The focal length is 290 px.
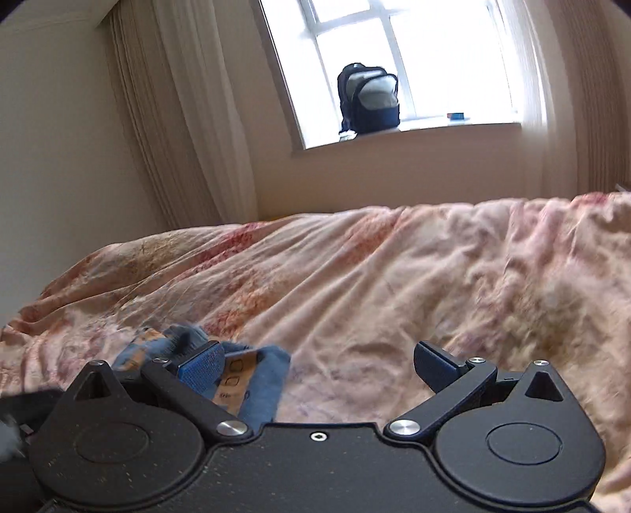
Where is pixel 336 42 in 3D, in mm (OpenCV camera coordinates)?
(139, -1733, 1750)

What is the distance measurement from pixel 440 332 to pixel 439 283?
61mm

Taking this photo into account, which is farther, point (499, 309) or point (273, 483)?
point (499, 309)

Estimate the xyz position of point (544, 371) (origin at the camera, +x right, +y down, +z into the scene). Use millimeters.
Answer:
(71, 32, 70)

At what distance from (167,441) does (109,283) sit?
2.184ft

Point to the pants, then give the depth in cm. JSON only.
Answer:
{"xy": [256, 379], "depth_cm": 24.0}

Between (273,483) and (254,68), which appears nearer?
(273,483)

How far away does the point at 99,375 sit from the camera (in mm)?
69

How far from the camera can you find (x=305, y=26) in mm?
1665

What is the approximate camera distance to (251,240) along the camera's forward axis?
0.505m

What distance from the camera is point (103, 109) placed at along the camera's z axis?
1566mm

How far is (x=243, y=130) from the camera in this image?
1613mm

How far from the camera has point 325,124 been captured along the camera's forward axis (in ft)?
5.828

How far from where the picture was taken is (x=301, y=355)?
27.3 centimetres

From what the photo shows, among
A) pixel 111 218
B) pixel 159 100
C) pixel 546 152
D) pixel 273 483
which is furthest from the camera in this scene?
pixel 111 218

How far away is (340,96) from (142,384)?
5.803 ft

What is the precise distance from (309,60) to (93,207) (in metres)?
1.855

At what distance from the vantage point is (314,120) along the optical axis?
1.677m
